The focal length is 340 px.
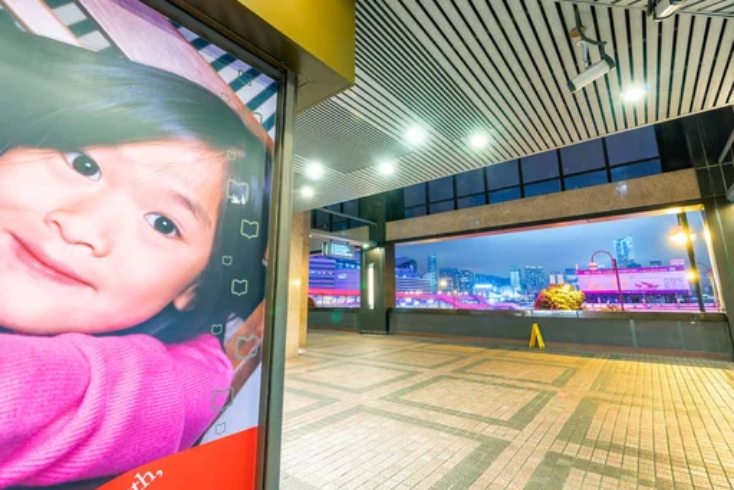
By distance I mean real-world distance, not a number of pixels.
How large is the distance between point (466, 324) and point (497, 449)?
30.3 ft

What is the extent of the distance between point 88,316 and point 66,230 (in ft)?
1.08

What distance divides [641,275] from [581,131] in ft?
27.2

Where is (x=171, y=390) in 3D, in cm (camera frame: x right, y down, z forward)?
(-83, 61, 149)

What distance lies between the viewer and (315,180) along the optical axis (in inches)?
294

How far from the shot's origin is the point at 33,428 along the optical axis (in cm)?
116

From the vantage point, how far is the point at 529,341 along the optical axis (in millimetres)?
11112

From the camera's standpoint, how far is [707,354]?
28.2 ft

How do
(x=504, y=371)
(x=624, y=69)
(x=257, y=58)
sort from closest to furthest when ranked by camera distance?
(x=257, y=58)
(x=624, y=69)
(x=504, y=371)

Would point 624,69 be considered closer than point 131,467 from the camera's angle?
No

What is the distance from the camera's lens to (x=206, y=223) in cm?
167

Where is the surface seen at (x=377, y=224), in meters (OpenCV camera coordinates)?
(0.46, -0.91, 14.95)

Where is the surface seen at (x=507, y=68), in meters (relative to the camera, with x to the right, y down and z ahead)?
(1.69, -2.12, 3.98)

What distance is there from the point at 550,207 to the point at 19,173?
1185cm

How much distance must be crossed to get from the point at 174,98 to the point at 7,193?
75cm

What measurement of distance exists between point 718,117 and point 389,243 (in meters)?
10.6

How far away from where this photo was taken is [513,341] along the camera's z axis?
11474 mm

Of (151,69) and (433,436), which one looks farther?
(433,436)

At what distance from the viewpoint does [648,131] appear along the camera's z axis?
31.9 ft

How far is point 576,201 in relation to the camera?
10254mm

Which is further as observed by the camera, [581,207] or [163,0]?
[581,207]

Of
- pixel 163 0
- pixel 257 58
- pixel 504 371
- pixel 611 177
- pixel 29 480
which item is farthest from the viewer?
pixel 611 177

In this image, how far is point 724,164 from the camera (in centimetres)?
818
